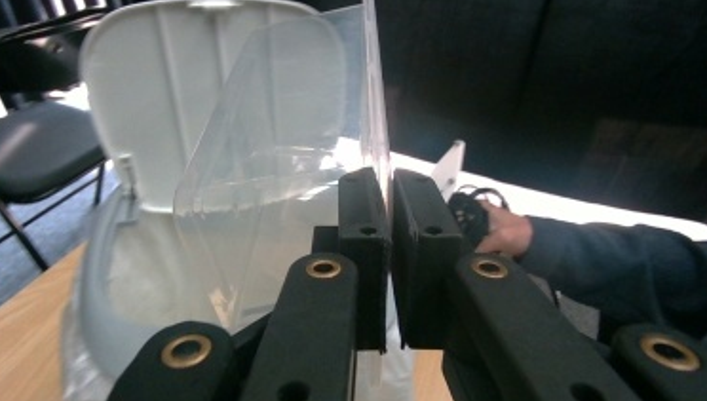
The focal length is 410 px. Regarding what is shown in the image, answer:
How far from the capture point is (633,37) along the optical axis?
1128 mm

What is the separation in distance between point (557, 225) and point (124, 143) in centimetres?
49.0

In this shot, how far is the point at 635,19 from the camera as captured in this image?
1105mm

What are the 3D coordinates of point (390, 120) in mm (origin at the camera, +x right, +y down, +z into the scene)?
(137, -297, 1533)

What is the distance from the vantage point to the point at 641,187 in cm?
137.2

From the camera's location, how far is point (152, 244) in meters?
0.324

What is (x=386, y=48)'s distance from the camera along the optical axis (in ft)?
4.574

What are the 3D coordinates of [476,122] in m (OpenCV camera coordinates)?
(0.420, -0.268, 1.418)

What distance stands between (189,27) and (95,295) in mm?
164

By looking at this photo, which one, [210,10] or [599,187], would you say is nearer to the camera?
[210,10]

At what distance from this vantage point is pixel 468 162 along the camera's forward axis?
151.9 centimetres

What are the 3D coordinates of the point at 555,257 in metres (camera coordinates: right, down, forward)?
(0.250, 0.070, 0.515)

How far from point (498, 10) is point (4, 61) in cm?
122.6

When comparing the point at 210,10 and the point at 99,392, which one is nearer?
the point at 99,392

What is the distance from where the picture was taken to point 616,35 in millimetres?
1139

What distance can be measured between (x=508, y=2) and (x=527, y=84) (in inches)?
10.00

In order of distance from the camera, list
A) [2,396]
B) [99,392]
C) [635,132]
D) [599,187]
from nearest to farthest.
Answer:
[99,392] < [2,396] < [635,132] < [599,187]

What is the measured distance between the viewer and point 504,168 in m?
1.487

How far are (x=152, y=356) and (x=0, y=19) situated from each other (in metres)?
2.359

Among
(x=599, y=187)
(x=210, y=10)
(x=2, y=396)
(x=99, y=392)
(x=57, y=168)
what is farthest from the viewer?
(x=599, y=187)

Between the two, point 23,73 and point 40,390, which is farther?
point 23,73

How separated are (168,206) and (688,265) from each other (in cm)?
56.6

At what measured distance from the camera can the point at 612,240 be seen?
507mm
